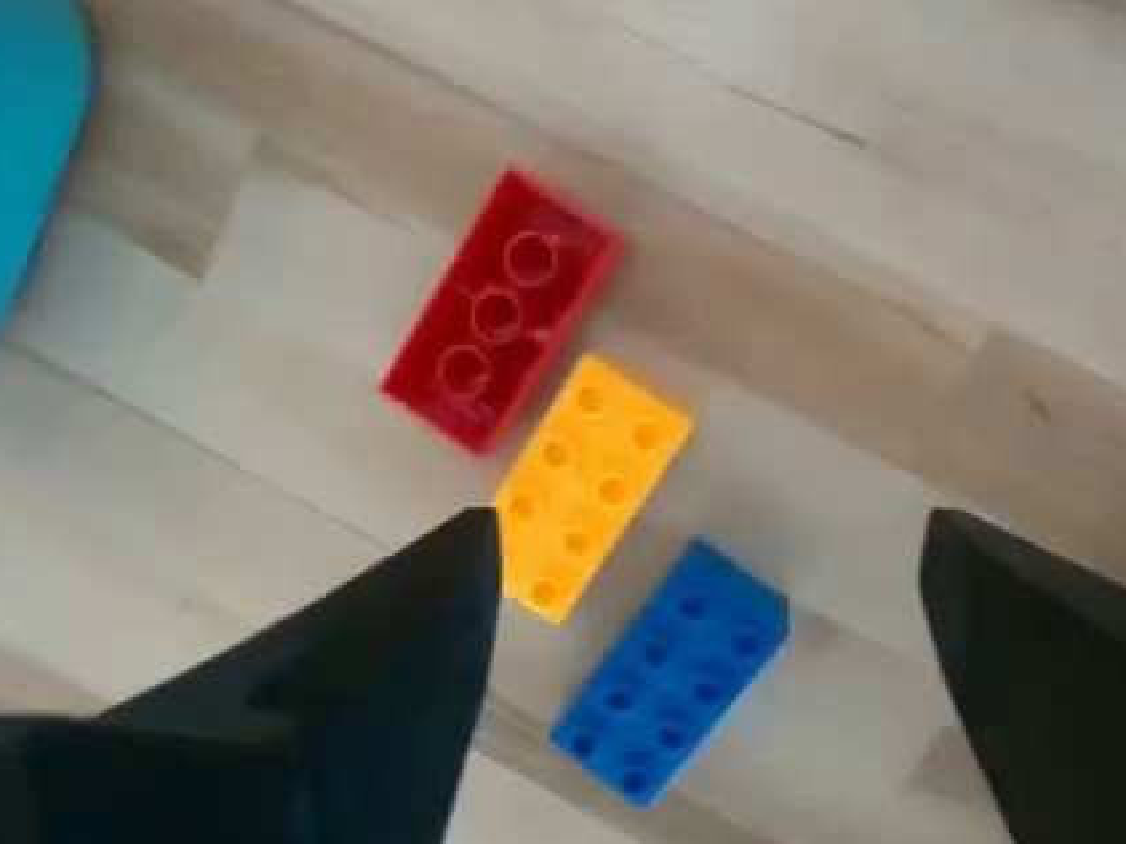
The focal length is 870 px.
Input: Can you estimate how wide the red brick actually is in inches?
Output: ~1.4 inches
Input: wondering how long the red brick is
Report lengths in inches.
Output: ~2.7 inches
